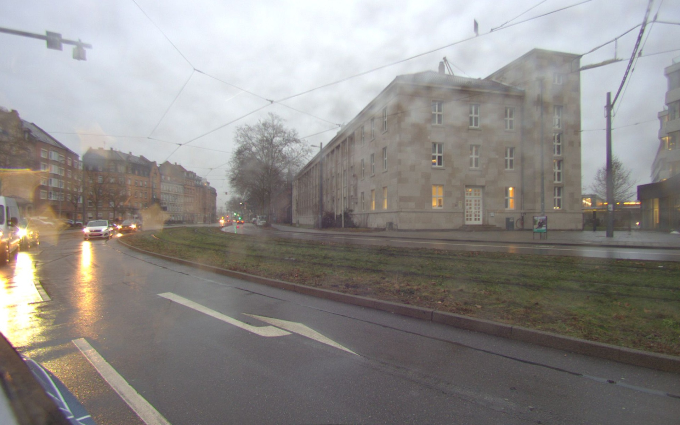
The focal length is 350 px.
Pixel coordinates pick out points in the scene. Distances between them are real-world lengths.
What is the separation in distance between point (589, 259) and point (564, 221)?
23185 millimetres

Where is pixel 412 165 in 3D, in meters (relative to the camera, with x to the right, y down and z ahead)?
(6.44, -3.73, 29.42)

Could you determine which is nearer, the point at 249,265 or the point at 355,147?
the point at 249,265

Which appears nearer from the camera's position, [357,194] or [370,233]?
[370,233]

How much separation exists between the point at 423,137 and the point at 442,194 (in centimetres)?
495

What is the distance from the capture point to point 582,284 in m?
7.04

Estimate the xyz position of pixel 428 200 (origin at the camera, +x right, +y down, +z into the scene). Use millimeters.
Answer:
(7856, -906, 29653)

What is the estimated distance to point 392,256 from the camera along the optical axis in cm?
1291

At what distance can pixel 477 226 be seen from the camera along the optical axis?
2963 cm

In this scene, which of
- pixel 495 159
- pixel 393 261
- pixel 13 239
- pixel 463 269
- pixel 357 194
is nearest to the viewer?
pixel 463 269

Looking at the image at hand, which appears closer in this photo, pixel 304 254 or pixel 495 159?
pixel 304 254

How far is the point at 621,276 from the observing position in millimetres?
7977

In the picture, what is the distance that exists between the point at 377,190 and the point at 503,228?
1166cm

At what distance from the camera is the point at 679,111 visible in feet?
145

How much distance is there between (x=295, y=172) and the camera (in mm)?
51251

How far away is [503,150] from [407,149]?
30.4 feet

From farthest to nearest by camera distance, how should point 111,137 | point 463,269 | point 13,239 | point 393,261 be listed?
point 111,137, point 13,239, point 393,261, point 463,269

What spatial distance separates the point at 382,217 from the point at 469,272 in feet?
78.0

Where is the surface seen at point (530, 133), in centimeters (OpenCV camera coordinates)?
(1725, -667, 3109)

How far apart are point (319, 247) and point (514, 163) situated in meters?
23.4

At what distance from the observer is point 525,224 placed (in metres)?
31.6

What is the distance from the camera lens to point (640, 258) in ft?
35.9

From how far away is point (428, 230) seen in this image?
2949 cm
